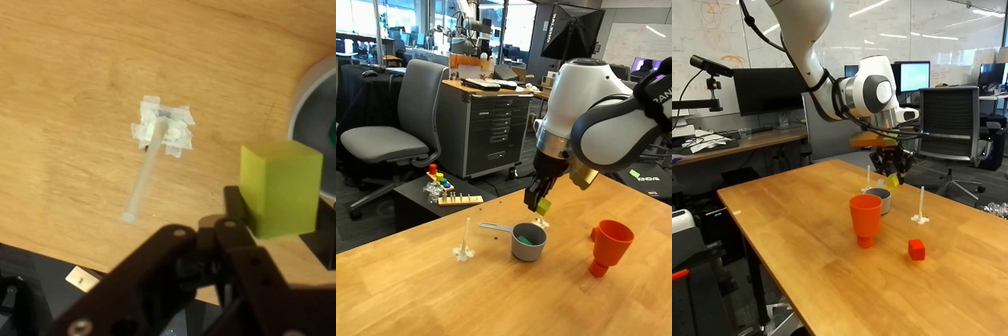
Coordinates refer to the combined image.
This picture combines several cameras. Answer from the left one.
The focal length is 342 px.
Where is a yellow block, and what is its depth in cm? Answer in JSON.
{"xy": [289, 191], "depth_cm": 13.2}
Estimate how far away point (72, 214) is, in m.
0.316
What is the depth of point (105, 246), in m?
0.329
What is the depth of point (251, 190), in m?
0.137
